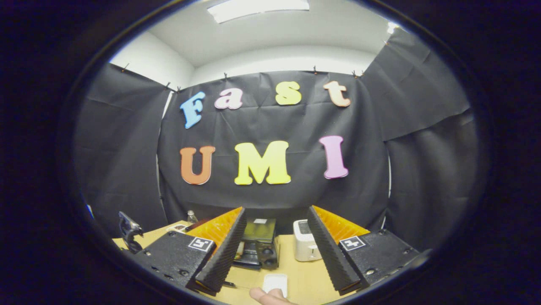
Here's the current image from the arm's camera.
**Question:** At what distance from the camera does the spot at pixel x=229, y=192 appear?
**Answer:** approx. 0.839 metres

**Question:** How far is the spot at pixel x=236, y=107 away from the spot at pixel x=229, y=192?
**Answer:** approx. 0.713 metres

**Question:** Quick one: the spot at pixel x=196, y=136 nearer the lens than the spot at pixel x=319, y=202? True or false?
**Answer:** false

**Question:** Work out which of the spot at pixel x=202, y=87 and the spot at pixel x=302, y=214 is closer to the camera.
**Answer:** the spot at pixel x=302, y=214

**Question:** Depth order question: does the spot at pixel x=318, y=224 come after the spot at pixel x=236, y=107 going away from the camera? True or false?
**Answer:** false

**Question:** The spot at pixel x=302, y=214 to the spot at pixel x=318, y=224, how far?
**Answer:** approx. 0.803 metres

